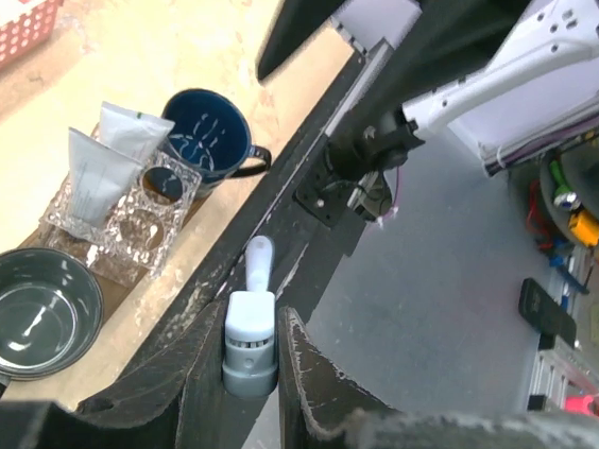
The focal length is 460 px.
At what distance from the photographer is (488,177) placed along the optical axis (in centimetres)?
85.2

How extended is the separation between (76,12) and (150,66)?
98 mm

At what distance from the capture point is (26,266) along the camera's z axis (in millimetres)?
329

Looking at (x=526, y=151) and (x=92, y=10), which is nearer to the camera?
(x=92, y=10)

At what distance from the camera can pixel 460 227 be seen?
76.3cm

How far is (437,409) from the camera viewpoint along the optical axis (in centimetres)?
61.3

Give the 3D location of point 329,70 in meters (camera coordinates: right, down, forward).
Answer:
(0.046, -0.241, 0.727)

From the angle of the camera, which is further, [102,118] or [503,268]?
[503,268]

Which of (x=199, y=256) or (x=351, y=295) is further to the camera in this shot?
(x=351, y=295)

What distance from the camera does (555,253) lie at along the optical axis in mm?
857

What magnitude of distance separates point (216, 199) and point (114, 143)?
0.719 ft

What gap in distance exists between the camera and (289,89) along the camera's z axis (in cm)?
66.2

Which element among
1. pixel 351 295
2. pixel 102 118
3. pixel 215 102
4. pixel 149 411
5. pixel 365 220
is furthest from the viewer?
pixel 365 220

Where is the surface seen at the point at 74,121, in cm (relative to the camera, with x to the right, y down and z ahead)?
(-23.9, -10.9, 47.5)

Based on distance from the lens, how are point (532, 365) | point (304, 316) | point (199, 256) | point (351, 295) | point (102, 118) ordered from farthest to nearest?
1. point (532, 365)
2. point (351, 295)
3. point (304, 316)
4. point (199, 256)
5. point (102, 118)

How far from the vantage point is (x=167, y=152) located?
1.322 feet

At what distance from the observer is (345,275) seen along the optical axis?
0.60 m

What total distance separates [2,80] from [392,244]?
0.51m

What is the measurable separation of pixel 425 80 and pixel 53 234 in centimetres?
30.9

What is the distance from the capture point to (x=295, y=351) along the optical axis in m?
0.10

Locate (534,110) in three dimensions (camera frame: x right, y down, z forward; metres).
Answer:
(0.384, -0.186, 0.772)

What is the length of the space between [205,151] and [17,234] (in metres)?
0.20

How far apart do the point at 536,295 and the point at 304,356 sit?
31.71 inches
